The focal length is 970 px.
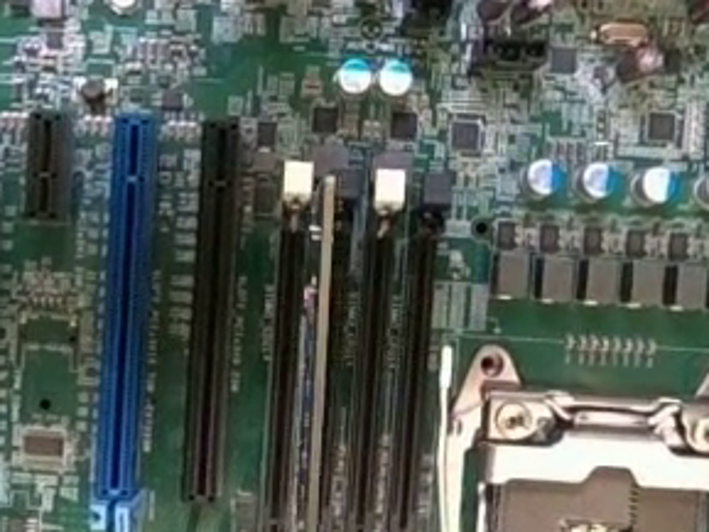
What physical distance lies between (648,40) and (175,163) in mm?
115

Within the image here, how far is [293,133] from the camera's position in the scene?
23.4 centimetres

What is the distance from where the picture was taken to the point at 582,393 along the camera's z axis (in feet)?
0.778

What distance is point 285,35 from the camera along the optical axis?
0.234 metres

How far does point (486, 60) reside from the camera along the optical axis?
231 millimetres

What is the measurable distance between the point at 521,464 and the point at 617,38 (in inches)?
4.03

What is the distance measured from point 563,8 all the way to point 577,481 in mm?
112

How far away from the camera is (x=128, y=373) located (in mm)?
219

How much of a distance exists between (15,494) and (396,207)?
114 millimetres

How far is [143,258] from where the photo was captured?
0.734 ft

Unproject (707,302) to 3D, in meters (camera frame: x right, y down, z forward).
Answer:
(0.081, 0.009, 0.236)

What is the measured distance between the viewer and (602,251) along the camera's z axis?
0.240 m

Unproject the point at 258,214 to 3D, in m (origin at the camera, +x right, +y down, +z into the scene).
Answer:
(-0.023, -0.012, 0.232)

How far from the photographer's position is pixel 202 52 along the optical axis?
232 millimetres

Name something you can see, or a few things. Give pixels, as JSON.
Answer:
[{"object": "ram", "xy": [310, 437]}]
